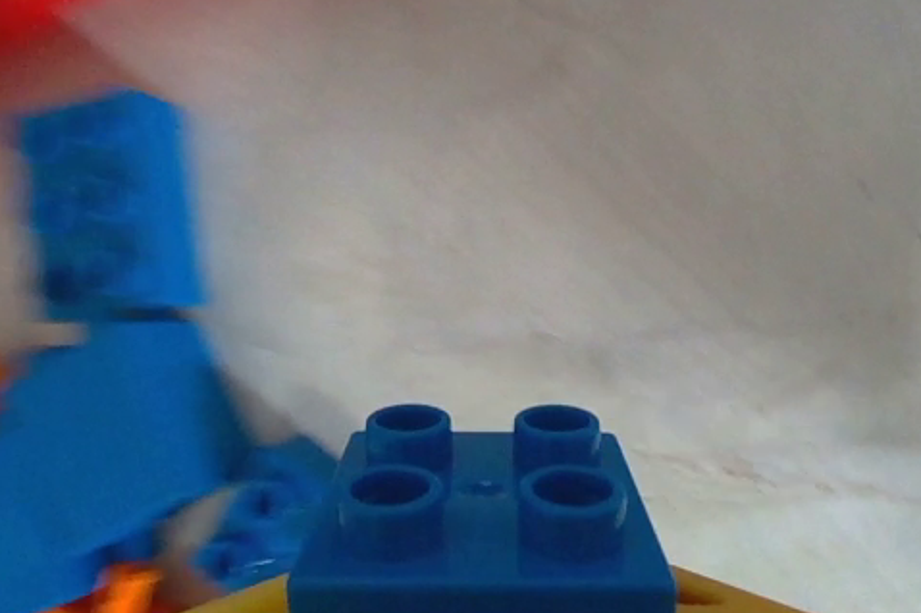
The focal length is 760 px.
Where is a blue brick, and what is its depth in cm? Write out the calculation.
Location: (482, 598)
Endpoints: (289, 592), (675, 592)
Size in pixels = 675 − 289 = 386 px
Actual size ≈ 3.0 cm
Distance = focal length × actual size / size in pixels = 760 × 3.0 / 386 = 5.9 cm
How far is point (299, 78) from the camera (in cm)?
17.4
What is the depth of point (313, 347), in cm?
17.4
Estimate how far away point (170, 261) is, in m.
0.167
